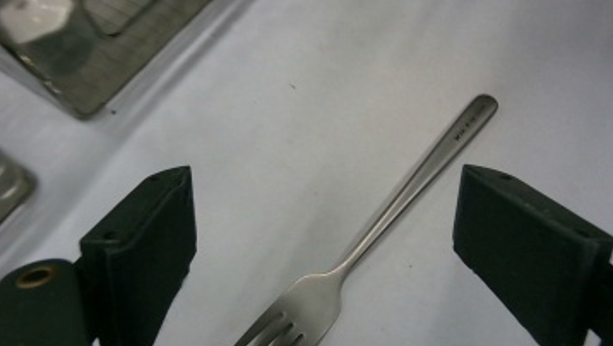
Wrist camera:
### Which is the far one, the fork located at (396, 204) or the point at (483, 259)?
The fork located at (396, 204).

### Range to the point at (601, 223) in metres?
Roughly 0.177 meters.

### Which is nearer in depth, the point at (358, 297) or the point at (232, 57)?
The point at (358, 297).

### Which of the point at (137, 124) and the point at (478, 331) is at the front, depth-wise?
The point at (478, 331).

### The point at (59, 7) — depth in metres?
Roughly 0.147 meters.

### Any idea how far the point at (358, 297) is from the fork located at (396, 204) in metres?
Roughly 0.046 meters.

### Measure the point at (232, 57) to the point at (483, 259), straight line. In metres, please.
Roughly 0.177 meters.

